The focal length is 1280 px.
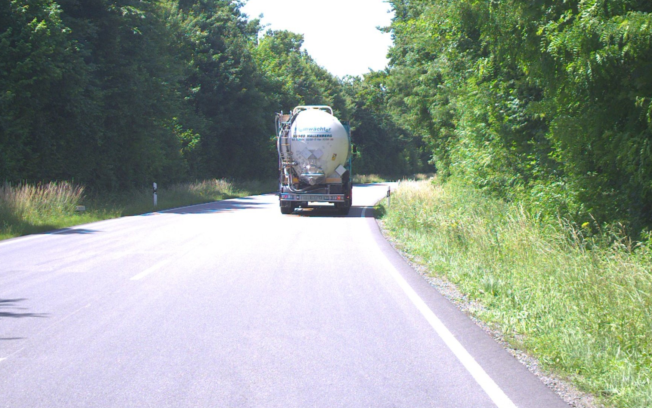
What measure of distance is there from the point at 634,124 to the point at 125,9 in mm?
34184

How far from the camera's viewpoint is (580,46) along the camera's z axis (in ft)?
62.5

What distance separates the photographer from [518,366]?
10253mm

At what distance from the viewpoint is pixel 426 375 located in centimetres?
984

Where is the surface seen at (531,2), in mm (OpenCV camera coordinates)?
(3475, -3391, 21644)

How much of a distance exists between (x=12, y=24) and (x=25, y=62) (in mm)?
1538

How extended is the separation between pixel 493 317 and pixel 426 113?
62437 millimetres

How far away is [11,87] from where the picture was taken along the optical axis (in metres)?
42.5

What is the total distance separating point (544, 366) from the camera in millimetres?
10731

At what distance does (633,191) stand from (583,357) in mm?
13667

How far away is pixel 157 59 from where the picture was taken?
63507 mm

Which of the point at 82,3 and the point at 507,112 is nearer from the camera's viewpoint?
the point at 507,112

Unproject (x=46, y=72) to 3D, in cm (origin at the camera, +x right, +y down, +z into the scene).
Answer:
(-992, -464, 4545)

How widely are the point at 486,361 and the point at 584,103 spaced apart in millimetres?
14225

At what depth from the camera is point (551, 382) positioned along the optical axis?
9731 millimetres

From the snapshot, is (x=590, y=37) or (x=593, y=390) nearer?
(x=593, y=390)

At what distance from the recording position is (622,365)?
10.1m

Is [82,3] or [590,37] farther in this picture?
[82,3]

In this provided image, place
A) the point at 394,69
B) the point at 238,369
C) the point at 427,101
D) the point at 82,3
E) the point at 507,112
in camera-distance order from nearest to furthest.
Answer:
1. the point at 238,369
2. the point at 507,112
3. the point at 82,3
4. the point at 427,101
5. the point at 394,69

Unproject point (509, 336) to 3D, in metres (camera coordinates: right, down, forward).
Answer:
(1.81, 1.29, 12.59)

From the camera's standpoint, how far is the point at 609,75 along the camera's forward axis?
22.3 m

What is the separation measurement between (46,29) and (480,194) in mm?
16661

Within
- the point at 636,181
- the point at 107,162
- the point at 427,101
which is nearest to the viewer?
the point at 636,181
